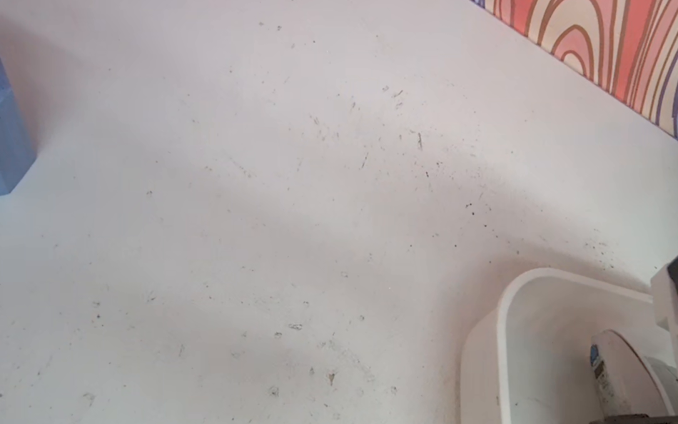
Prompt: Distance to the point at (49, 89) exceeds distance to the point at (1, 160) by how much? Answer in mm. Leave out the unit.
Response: 56

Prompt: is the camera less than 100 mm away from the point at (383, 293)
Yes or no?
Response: No

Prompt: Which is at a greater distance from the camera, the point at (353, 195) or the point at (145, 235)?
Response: point at (353, 195)

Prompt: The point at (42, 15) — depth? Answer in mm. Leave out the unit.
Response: 332

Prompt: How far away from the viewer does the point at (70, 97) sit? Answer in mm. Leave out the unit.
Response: 309

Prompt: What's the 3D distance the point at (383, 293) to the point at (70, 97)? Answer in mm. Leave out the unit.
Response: 222

